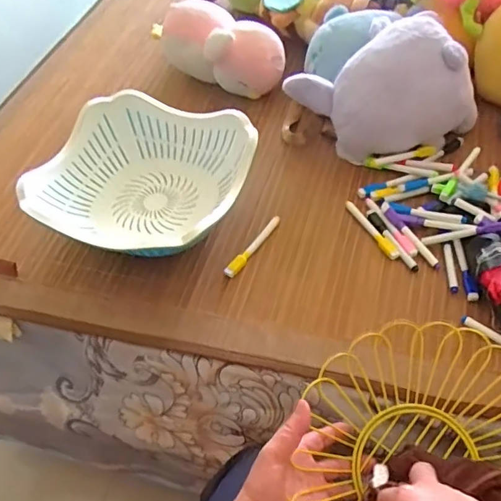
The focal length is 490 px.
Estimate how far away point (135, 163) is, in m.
0.620
